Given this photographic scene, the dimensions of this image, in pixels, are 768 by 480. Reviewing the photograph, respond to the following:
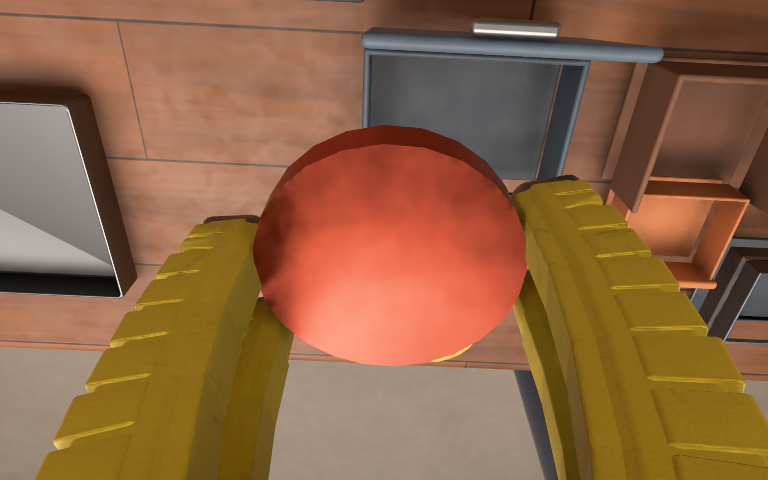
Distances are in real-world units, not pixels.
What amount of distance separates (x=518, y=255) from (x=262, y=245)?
0.07 m

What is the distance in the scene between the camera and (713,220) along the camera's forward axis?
17.79 inches

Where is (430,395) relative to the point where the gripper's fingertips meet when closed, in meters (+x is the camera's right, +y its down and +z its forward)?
(0.173, 0.581, 1.696)

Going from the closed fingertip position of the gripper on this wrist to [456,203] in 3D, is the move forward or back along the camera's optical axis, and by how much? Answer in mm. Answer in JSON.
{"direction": "back", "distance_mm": 30}

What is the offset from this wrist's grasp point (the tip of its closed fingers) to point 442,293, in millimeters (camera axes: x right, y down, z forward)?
(13, 6, -14)

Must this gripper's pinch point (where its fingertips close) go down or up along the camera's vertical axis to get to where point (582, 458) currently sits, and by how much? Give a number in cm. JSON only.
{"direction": "down", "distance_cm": 2.4}

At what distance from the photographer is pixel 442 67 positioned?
0.40 meters

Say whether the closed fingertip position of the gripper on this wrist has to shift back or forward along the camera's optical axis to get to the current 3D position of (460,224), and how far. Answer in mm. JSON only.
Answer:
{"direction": "back", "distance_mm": 27}

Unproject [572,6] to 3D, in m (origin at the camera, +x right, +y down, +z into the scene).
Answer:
(0.148, -0.184, 0.383)

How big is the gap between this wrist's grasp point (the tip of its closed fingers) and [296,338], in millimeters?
447

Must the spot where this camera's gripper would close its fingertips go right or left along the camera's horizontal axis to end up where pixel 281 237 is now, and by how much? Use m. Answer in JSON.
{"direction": "left", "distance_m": 0.029}

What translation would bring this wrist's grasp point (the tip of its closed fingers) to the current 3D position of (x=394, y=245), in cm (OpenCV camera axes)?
(-0.1, -0.7, -2.3)

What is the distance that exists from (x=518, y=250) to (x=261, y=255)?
66 mm

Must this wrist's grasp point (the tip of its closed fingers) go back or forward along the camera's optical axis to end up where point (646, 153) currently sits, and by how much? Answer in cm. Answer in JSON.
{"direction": "forward", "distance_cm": 22.8}

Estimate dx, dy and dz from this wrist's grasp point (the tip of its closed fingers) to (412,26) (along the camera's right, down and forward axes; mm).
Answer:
(20, -181, 245)

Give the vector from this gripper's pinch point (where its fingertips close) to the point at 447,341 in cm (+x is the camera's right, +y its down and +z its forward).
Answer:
(1.5, 2.1, -0.4)

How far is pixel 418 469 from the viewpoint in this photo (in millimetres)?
2080

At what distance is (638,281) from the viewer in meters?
0.09

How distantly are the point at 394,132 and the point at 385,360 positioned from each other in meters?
0.07

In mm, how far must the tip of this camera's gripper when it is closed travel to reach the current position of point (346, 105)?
309
